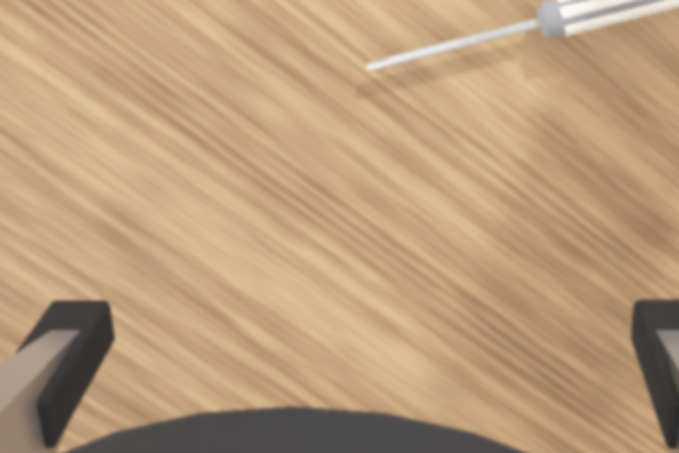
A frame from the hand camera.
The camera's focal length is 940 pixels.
Question: To get my fingers lined up with the screwdriver seen at (x=589, y=8), which way and how far do I move sideways?
1) left: 7 cm 2) right: 7 cm
Answer: 2) right: 7 cm

Question: Should the end effector go left or right so it's aligned with pixel (x=125, y=246)?
1) left 2) right
Answer: 1) left

Question: how far forward must the claw go to be level with the screwdriver seen at (x=589, y=8)
1) 27 cm 2) 7 cm 3) 14 cm 4) 4 cm
Answer: 1) 27 cm

Question: Would moving the gripper 50 cm in its pointing direction leave it still before pixel (x=125, y=246)?
1) No 2) Yes
Answer: 1) No

